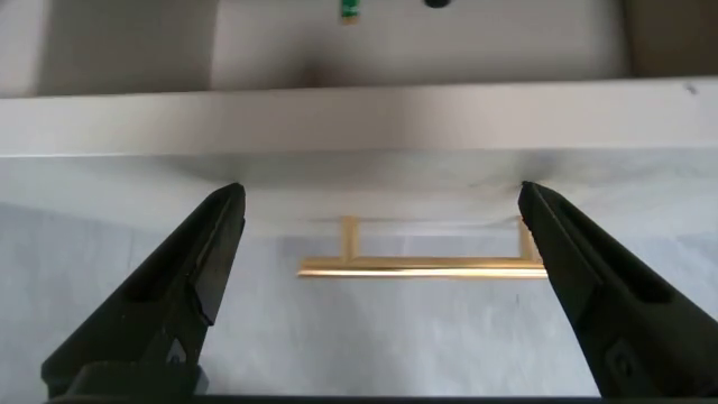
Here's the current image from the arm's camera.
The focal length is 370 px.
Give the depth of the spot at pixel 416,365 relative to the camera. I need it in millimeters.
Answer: Its depth is about 577 mm.
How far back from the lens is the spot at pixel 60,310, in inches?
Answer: Its depth is about 25.9 in.
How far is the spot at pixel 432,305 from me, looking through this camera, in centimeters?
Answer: 55.4 cm.
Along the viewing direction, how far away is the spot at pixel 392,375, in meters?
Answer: About 0.589 m from the camera.
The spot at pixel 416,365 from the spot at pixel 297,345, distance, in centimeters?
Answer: That's roughly 20.0 cm.
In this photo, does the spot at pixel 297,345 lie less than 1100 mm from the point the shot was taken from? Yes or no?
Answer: Yes
